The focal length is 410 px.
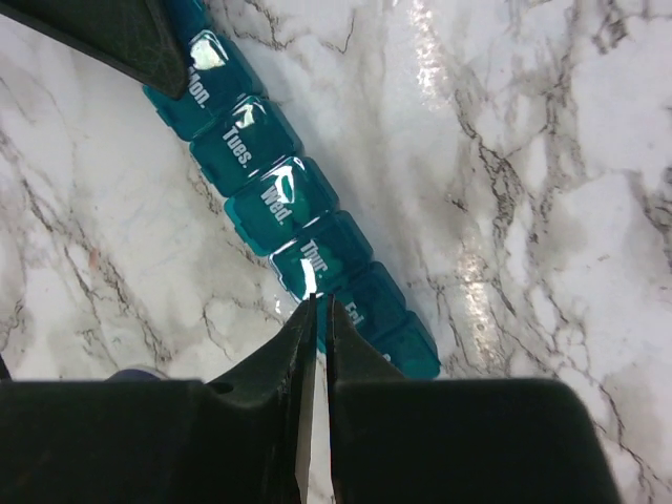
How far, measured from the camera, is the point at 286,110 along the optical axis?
0.187 m

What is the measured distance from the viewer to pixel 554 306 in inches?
7.45

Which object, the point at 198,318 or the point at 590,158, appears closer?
the point at 590,158

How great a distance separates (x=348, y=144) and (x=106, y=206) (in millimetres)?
133

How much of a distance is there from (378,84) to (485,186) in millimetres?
64

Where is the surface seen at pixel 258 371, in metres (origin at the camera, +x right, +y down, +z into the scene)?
(-0.016, 0.024, 0.083)

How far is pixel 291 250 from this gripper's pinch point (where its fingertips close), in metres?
0.037

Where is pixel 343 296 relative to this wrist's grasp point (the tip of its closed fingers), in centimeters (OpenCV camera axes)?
(0.8, -0.1, 3.0)

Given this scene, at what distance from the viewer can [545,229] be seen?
181 mm

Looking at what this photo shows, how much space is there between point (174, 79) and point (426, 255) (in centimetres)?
13.0

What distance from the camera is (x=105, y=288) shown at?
23.0 cm

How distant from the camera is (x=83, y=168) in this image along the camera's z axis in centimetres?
21.2

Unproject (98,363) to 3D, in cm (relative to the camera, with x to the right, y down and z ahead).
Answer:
(-14.5, 6.6, 24.5)

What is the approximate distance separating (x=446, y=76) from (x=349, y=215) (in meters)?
0.071

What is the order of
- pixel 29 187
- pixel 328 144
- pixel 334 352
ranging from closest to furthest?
pixel 334 352 → pixel 328 144 → pixel 29 187

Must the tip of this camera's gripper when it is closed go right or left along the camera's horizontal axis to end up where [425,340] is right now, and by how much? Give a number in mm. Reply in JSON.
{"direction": "right", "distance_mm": 44}

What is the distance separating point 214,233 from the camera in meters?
0.209

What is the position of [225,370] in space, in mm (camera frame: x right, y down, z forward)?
(-64, 65, 230)

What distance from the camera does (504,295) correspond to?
0.192 metres

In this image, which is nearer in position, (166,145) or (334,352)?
(334,352)

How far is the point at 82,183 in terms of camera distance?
21.5cm

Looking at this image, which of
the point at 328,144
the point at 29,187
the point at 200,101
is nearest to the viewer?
the point at 200,101

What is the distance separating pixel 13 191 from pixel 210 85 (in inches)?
5.72

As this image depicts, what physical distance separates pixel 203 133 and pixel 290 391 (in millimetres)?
124

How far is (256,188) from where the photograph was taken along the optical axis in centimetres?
17.1

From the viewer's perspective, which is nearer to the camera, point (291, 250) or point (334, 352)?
point (334, 352)

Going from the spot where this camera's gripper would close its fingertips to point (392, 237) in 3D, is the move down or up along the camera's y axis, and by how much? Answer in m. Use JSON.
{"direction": "up", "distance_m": 0.027}
